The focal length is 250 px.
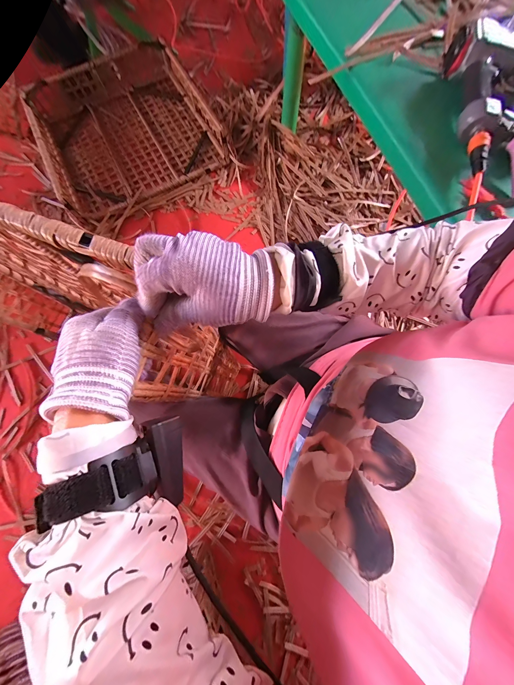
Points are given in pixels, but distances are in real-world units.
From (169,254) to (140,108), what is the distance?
147.3cm

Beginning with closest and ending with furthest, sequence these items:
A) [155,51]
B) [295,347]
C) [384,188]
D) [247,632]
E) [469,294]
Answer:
[469,294] < [295,347] < [247,632] < [384,188] < [155,51]

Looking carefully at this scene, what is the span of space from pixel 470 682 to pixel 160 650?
141 mm

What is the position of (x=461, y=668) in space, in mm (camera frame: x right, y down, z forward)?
(83, 132, 102)

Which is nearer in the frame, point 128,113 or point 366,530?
point 366,530

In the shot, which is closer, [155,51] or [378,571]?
[378,571]

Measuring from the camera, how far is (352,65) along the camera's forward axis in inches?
19.15

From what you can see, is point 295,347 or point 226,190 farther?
point 226,190

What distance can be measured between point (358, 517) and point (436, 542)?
0.049 metres

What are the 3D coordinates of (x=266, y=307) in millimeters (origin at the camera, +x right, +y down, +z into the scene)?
(8, -28, 199)

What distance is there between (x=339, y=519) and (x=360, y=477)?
0.032 meters

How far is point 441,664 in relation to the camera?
0.106m

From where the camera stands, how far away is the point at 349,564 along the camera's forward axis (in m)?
0.157

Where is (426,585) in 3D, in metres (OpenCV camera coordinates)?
(0.083, 0.119, 0.122)

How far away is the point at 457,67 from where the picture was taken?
0.435 m

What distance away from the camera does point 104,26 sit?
1.101 meters

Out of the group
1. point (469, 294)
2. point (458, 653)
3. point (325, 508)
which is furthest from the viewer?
point (469, 294)

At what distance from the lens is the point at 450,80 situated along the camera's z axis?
454mm

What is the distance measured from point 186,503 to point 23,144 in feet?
5.393

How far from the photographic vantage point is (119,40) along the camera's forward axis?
114.2 centimetres

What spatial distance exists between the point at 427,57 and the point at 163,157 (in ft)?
3.178

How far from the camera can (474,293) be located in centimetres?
20.7

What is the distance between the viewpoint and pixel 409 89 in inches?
18.29
